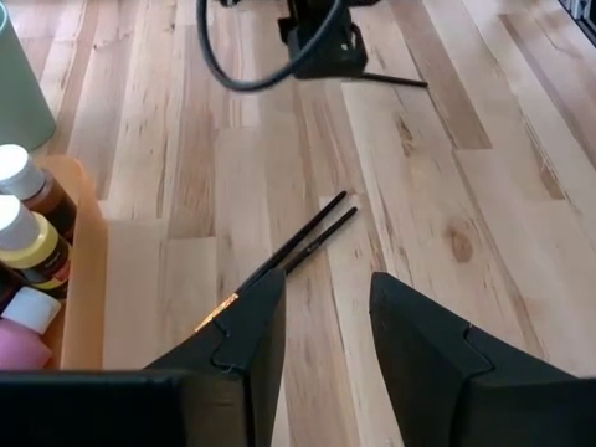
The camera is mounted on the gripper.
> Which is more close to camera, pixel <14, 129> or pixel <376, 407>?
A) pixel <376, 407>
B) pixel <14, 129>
A
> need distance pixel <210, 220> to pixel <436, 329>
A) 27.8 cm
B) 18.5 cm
A
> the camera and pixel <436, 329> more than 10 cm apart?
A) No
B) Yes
A
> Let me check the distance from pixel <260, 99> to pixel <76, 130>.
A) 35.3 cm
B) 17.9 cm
B
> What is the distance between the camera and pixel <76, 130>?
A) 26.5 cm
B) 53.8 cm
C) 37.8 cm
C
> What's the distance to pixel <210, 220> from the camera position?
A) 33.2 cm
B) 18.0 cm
A
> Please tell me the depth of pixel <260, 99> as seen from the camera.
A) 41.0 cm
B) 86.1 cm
A
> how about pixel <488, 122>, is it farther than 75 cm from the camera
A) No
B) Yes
A
